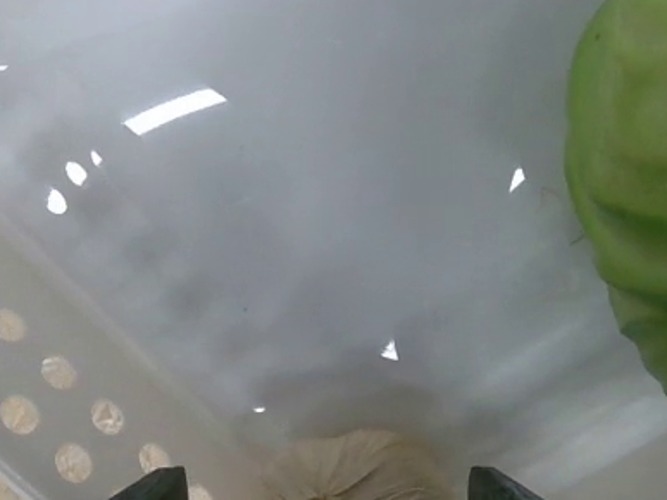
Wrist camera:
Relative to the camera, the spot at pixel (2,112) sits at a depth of 16.3 centimetres.
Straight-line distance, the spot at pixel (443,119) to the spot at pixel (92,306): 9.3 centimetres.
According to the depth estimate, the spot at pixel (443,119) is 15.1 centimetres from the camera.
